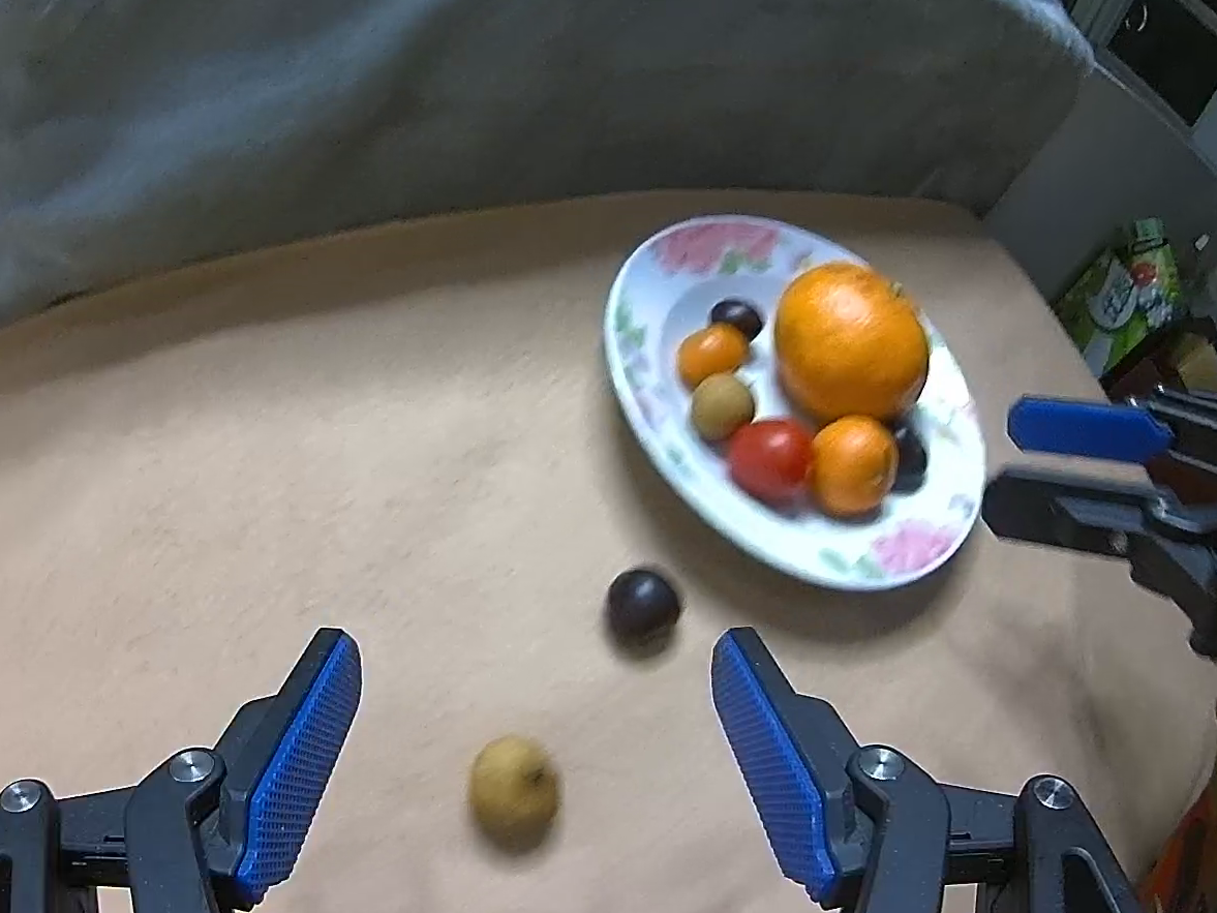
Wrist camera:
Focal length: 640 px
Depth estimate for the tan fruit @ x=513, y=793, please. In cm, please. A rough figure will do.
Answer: About 15 centimetres.
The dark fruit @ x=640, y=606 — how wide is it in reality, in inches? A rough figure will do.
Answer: About 1 inch.
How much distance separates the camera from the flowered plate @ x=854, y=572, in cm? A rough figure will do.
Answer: About 19 centimetres.
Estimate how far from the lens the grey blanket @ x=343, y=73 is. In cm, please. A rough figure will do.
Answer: About 18 centimetres.
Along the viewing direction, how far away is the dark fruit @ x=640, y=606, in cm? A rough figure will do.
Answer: About 19 centimetres.
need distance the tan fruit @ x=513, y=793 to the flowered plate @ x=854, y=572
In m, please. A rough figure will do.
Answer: About 0.13 metres.
